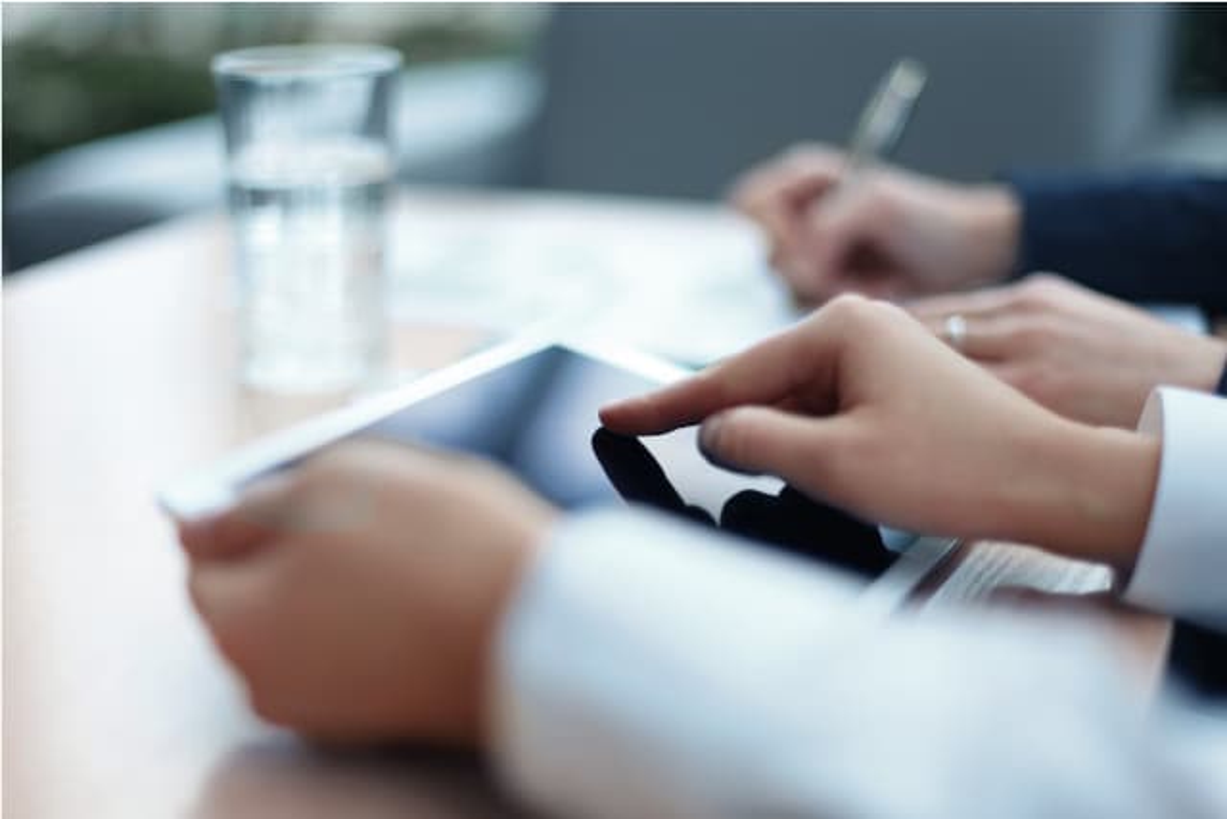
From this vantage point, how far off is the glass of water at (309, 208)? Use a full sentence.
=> The camera sees the glass of water at (309, 208) at a depth of 88.1 centimeters.
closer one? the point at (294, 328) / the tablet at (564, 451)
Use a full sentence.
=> Of the two, the point at (294, 328) and the tablet at (564, 451), the one nearest the camera is the tablet at (564, 451).
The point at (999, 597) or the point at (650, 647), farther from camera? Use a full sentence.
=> Of the two, the point at (999, 597) and the point at (650, 647), the farther is the point at (999, 597).
